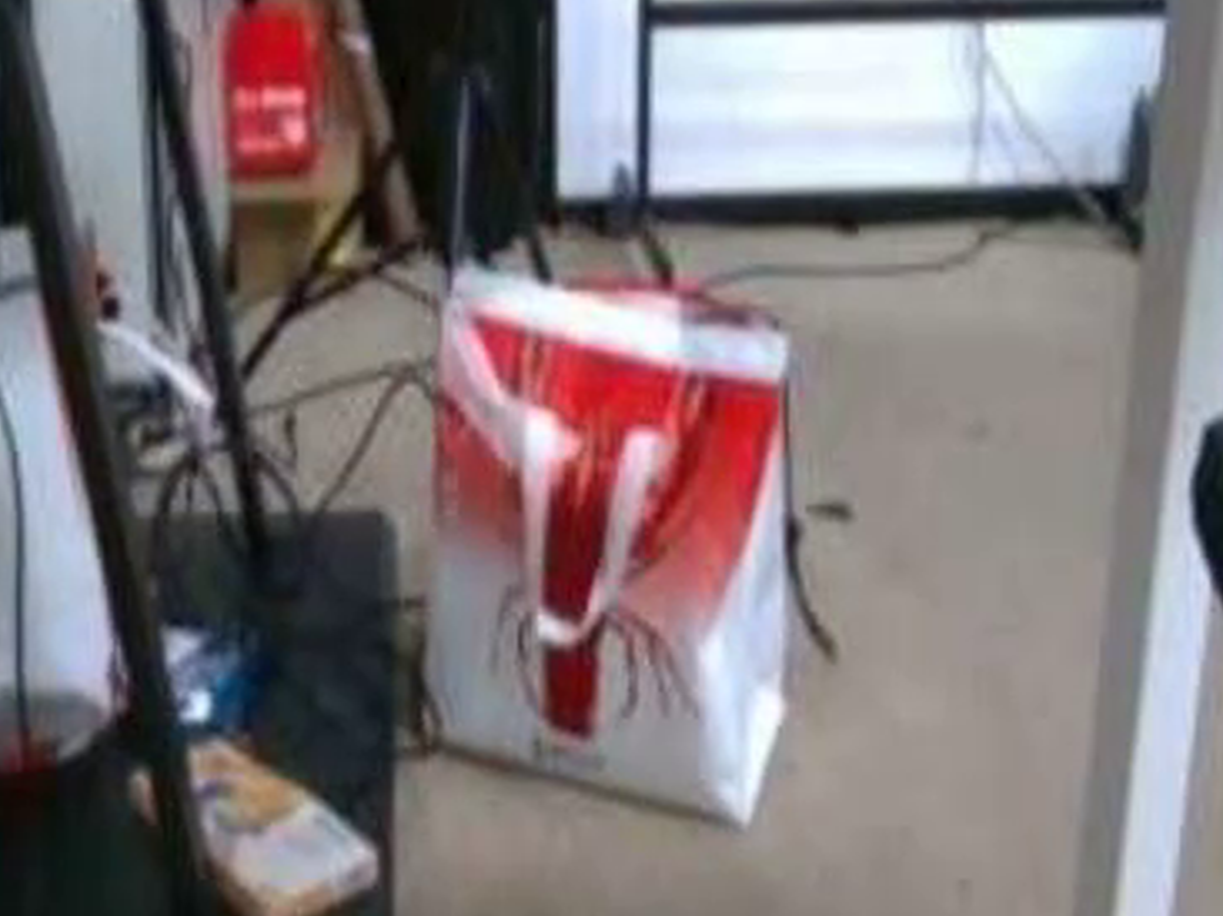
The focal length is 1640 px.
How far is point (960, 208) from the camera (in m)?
2.956
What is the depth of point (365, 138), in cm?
272.4
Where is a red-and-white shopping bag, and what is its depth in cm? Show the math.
Location: (606, 416)
Opposite edges: (436, 540), (783, 553)
Span in the image = sqrt((783 - 436)**2 + (553 - 540)**2) = 347 px
Real span ~ 28.6 cm
Depth = focal length * real span / span in the image = 1640 * 28.6 / 347 = 135.2 cm
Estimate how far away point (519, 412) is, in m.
1.334
